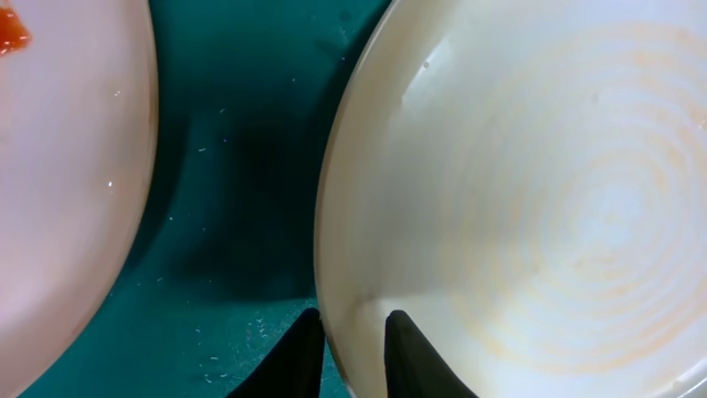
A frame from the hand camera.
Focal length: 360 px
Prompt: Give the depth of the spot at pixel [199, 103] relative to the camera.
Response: 9.2 centimeters

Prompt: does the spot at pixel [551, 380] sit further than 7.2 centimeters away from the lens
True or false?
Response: True

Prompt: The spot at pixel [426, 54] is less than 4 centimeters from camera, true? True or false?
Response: False

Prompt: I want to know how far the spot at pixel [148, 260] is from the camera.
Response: 9.8 centimeters

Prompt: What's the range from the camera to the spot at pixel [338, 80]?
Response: 9.6 centimeters

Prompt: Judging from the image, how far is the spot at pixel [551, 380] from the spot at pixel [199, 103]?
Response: 14.4 centimeters

